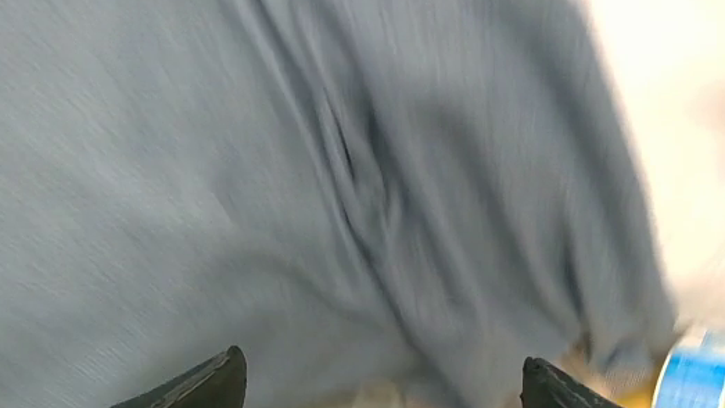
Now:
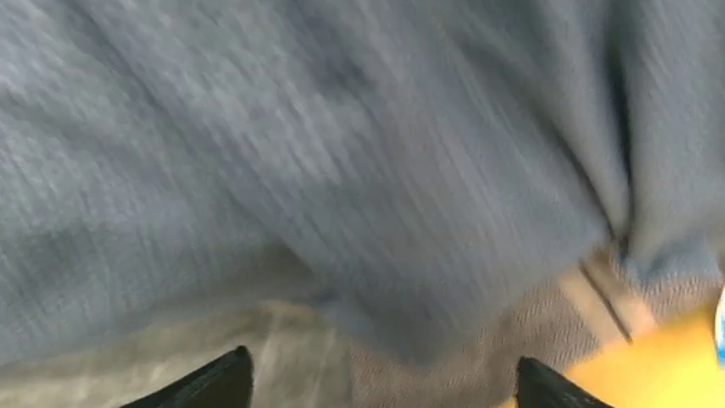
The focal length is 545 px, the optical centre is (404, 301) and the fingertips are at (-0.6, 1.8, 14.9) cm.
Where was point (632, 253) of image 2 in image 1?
[595, 351]
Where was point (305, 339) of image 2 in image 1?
[379, 407]
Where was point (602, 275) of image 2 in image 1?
[577, 365]
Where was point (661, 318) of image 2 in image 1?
[616, 393]
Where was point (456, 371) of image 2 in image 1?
out of view
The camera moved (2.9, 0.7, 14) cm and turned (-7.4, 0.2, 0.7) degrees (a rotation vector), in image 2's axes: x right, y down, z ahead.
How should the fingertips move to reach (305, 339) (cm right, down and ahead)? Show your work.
Match in image 1: (379, 407)
Lens distortion: small
Without the rotation = (379, 407) rotated by (7.4, -0.2, -0.7) degrees = (378, 336)
Parallax in x = 378 - 305 = 73 px
Pixels from centre = 378 - 404 = -26 px
Depth = (focal length · move right - pixels from centre · move ahead) / parallax = (545 · 2.9 - (-26) · 14) / 73 = (1580.5 - (-364)) / 73 = 1944.5 / 73 = 26.6 cm
Right of the camera = (x - centre x) · depth / focal length = (305 - 404) · 26.6 / 545 = -4.8 cm
Down from the camera = (y - centre y) · depth / focal length = (339 - 301) · 26.6 / 545 = 1.9 cm
Offset = (right, down, depth) - fingertips = (-4.8, 1.9, 26.6) - (-0.6, 1.8, 14.9) = (-4.2, 0.1, 11.7) cm
If I closed now, would that point be between the fingertips? no
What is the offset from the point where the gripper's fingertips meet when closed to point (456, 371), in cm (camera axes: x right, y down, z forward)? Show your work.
Match in image 1: out of view, so can't triangulate
Depth ≈ 28.1 cm
Right of the camera = (x - centre x) · depth / focal length = (456 - 404) · 28.1 / 545 = 2.7 cm
Down from the camera = (y - centre y) · depth / focal length = (371 - 301) · 28.1 / 545 = 3.6 cm
Offset = (right, down, depth) - fingertips = (2.7, 3.6, 28.1) - (-0.6, 1.8, 14.9) = (3.3, 1.8, 13.2) cm
If I closed now, would that point be between the fingertips? no
